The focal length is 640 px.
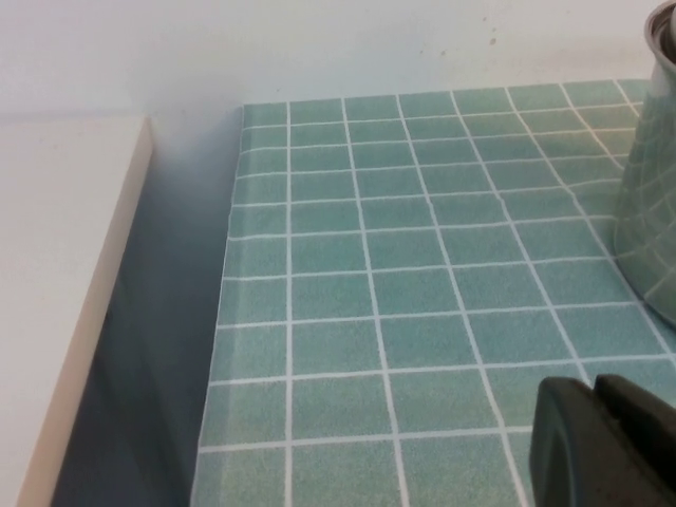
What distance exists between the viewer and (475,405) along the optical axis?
0.315 m

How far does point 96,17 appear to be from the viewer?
530 millimetres

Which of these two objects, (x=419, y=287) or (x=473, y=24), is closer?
(x=419, y=287)

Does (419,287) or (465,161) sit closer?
(419,287)

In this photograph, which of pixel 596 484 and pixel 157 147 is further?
pixel 157 147

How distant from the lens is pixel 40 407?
1.118 feet

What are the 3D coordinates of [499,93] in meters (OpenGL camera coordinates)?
(0.150, 0.153, -0.582)

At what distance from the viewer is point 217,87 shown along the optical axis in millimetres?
573

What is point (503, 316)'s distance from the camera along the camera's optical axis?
36.1 cm

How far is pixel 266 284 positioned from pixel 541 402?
29.6 centimetres

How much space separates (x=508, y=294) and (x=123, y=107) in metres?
0.390

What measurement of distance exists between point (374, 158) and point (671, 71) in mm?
238

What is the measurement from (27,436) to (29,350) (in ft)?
0.213

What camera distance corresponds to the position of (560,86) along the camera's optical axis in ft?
1.934

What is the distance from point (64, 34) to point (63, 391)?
328 mm

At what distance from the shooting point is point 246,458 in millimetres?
297

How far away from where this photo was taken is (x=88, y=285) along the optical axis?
1.373 feet

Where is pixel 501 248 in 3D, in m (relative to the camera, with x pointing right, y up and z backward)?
(0.107, 0.008, -0.407)

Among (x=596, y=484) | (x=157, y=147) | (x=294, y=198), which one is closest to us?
(x=596, y=484)

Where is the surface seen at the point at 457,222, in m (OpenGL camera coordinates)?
(0.084, 0.027, -0.432)

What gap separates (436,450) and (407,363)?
0.054 meters

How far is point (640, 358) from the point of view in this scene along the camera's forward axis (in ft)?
1.089

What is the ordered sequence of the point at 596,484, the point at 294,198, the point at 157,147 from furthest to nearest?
the point at 157,147
the point at 294,198
the point at 596,484
